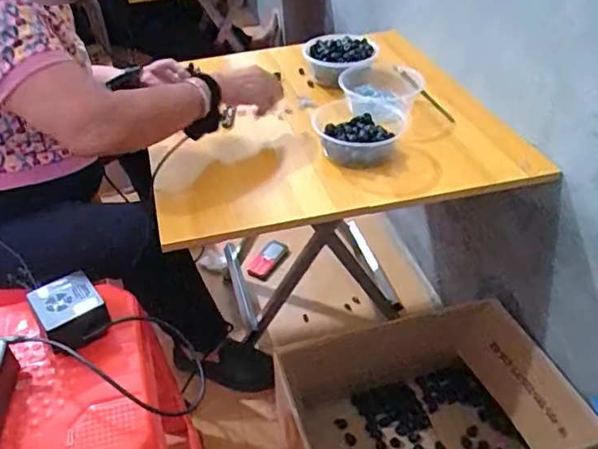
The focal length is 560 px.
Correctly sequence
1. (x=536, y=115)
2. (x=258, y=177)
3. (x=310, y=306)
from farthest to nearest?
(x=310, y=306) > (x=258, y=177) > (x=536, y=115)

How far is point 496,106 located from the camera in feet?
3.27

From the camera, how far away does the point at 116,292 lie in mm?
746

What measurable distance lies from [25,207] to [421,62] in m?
0.80

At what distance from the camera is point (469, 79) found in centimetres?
106.4

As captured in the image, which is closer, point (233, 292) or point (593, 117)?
point (593, 117)

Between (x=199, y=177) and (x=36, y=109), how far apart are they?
286mm

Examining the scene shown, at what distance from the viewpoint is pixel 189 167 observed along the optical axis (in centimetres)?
93.7

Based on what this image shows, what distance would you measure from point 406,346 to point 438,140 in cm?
42.2

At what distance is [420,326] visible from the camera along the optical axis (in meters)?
1.13

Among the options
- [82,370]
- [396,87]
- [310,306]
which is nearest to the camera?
[82,370]

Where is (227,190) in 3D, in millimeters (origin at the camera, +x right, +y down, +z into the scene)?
(-128, -61, 988)

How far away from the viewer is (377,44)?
111.8cm

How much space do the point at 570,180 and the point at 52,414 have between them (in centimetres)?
76.2

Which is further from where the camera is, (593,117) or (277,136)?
(277,136)

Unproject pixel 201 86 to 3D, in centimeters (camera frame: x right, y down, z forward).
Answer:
(-15.7, -22.2, 88.6)

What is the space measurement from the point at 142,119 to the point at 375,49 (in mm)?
517

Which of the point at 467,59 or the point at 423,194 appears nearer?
the point at 423,194

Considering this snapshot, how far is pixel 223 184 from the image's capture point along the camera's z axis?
99.2 centimetres

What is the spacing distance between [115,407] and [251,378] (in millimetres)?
592

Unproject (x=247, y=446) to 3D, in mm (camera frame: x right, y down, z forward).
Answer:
(-100, 424, 1065)

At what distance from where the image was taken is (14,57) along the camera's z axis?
2.482 ft

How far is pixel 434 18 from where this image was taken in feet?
3.66
